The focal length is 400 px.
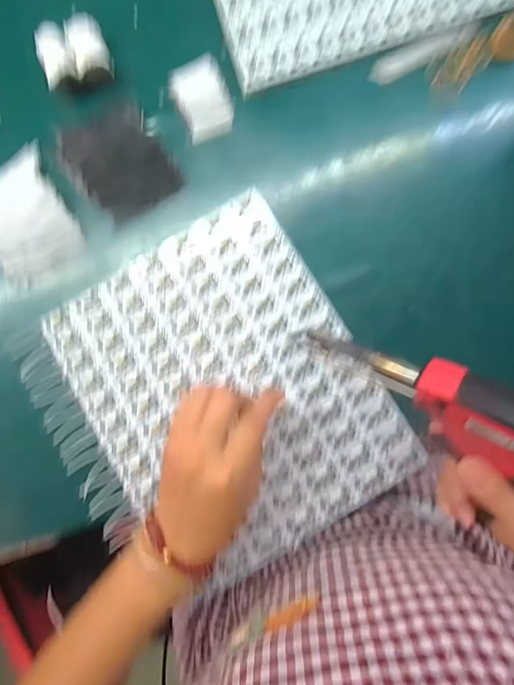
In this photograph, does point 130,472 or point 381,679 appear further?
point 130,472

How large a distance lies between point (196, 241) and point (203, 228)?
15mm

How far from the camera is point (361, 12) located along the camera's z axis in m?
0.36

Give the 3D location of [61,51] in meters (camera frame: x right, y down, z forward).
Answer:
(-0.189, -0.281, 0.351)

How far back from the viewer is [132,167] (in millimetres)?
368

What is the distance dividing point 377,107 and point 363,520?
39.9 centimetres

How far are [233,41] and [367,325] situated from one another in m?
0.30

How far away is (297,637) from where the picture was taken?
0.869 ft

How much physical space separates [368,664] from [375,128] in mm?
414

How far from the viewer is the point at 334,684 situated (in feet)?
0.76

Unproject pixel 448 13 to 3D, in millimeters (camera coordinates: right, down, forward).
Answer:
(178, -314, 364)

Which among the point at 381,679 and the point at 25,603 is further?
the point at 25,603

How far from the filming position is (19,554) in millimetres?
430

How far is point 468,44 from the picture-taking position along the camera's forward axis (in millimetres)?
370

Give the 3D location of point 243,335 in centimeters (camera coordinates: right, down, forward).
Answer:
(-1.5, -1.1, 37.7)

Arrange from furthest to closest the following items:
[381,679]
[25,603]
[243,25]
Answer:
[25,603], [243,25], [381,679]

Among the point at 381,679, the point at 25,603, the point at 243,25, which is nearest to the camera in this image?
the point at 381,679

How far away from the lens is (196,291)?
0.38 meters

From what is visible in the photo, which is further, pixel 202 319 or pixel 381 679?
pixel 202 319

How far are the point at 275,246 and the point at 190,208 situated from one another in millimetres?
91

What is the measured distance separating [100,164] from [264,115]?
0.17 metres

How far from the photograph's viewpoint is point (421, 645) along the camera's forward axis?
0.24 m

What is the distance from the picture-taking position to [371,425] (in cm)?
37.4
